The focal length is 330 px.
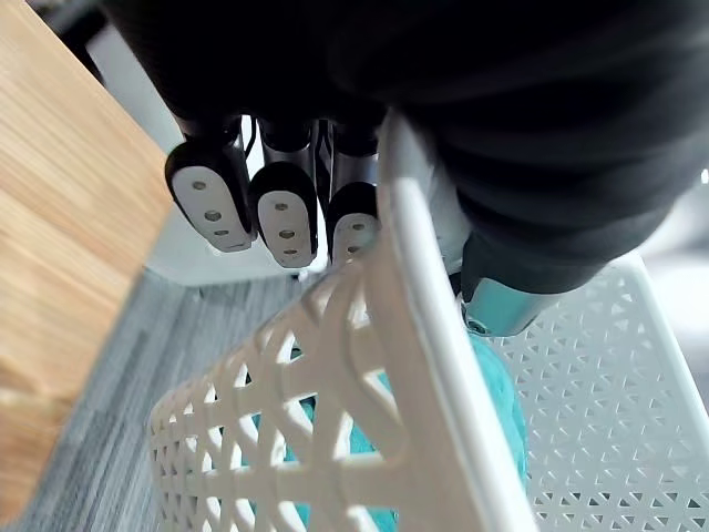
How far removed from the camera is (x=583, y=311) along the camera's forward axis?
0.20 m

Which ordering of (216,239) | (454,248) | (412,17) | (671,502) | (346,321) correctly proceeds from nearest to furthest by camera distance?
(412,17)
(346,321)
(454,248)
(216,239)
(671,502)

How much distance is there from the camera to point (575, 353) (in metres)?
0.20

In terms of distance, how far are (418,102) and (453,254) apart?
47 mm

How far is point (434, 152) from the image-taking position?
0.204 ft

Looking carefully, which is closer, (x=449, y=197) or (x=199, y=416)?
(x=449, y=197)

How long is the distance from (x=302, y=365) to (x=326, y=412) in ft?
0.04

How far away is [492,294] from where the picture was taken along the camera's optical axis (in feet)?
0.31

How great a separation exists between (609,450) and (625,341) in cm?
6.3

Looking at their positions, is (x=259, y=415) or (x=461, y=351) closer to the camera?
(x=461, y=351)

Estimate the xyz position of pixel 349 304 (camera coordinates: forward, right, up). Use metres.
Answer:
(0.066, -0.003, -0.005)

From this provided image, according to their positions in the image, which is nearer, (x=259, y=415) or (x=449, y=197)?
(x=449, y=197)

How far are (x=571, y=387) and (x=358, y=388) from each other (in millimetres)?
195

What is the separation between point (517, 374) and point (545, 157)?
0.20 metres

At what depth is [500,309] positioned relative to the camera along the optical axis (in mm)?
98

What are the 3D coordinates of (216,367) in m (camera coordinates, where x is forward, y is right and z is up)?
(0.120, -0.052, -0.032)

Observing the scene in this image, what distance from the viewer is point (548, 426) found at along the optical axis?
210 millimetres

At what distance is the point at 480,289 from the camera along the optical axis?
0.310ft

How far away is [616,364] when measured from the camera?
19.2 cm

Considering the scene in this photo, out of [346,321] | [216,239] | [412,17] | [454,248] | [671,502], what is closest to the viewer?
[412,17]

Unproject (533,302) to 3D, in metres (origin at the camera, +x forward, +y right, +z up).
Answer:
(0.090, 0.046, -0.007)

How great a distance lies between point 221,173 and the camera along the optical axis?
3.60 inches

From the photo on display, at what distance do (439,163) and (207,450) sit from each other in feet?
0.40
